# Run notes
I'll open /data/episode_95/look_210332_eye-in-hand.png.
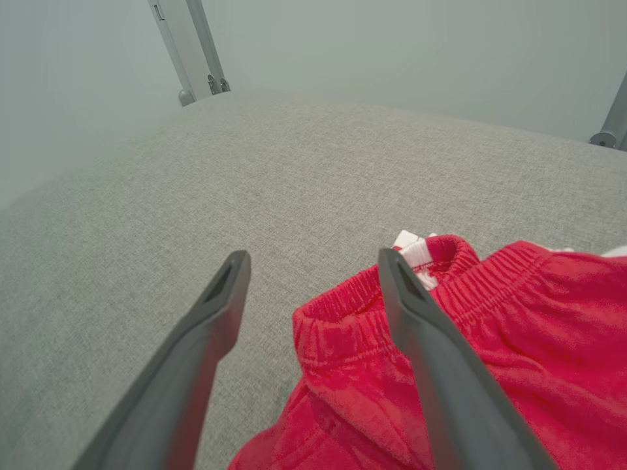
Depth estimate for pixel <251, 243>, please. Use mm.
Approx. 246 millimetres.
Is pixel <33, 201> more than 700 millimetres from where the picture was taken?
Nope.
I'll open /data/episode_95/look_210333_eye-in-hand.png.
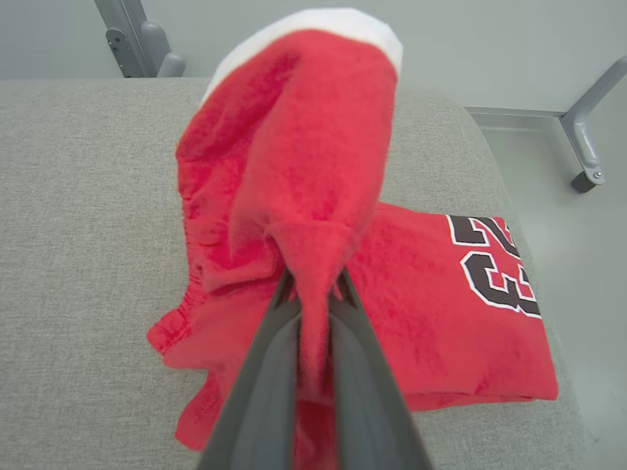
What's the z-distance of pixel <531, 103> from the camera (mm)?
Approx. 755 millimetres.
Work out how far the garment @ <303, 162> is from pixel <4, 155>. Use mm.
Approx. 309 millimetres.
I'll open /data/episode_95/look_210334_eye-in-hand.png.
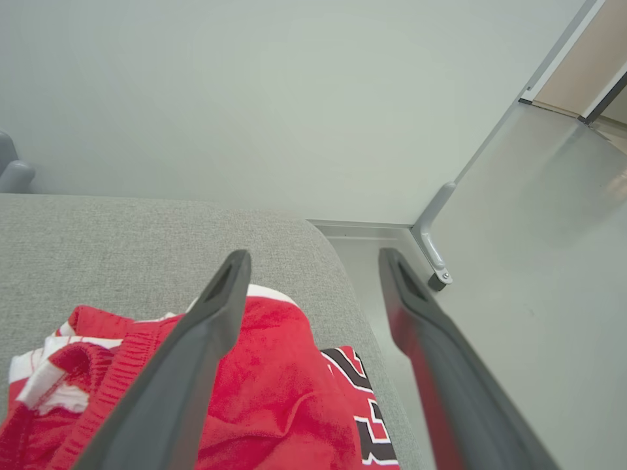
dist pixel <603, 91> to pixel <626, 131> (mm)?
Approx. 635 millimetres.
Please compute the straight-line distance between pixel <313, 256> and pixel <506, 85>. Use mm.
Approx. 608 millimetres.
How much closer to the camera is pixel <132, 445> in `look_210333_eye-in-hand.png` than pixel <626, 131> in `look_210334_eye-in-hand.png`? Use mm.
3295 millimetres.
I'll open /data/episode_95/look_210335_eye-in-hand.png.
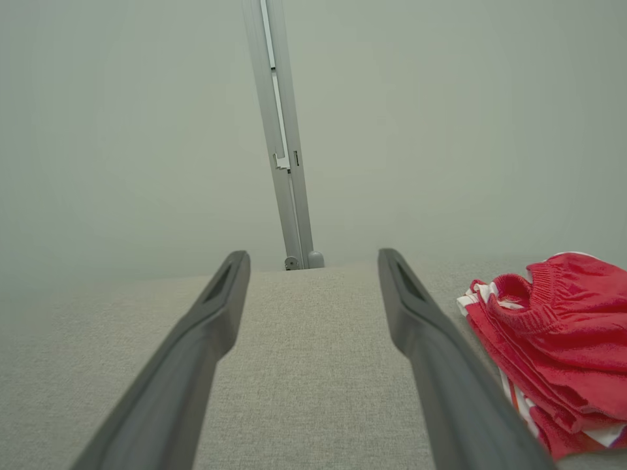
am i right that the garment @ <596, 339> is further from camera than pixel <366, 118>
Nope.
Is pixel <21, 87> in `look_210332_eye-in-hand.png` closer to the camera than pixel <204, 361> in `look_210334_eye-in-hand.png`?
Nope.
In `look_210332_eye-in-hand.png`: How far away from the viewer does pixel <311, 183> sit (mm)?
Approx. 293 millimetres.
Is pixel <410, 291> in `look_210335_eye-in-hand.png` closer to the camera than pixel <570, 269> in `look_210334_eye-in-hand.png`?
Yep.
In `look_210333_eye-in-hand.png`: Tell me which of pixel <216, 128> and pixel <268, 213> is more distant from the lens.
Pixel <216, 128>.
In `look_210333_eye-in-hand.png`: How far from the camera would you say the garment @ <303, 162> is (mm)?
Approx. 94 millimetres.
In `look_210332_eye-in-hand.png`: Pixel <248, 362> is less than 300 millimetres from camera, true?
Yep.
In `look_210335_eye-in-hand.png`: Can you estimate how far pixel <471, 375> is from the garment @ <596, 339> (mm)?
Approx. 235 millimetres.
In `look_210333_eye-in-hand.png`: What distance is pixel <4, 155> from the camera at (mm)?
Approx. 255 millimetres.
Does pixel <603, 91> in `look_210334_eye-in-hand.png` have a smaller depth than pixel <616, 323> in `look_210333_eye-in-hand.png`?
Nope.
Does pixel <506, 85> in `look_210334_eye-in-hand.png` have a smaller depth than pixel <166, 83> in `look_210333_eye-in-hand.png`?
Nope.
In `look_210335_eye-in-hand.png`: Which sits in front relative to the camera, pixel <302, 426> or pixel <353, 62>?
Pixel <302, 426>.
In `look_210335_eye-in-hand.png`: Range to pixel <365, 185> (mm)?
Approx. 757 millimetres.
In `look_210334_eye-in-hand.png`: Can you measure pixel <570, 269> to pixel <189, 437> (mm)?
Approx. 1559 millimetres.
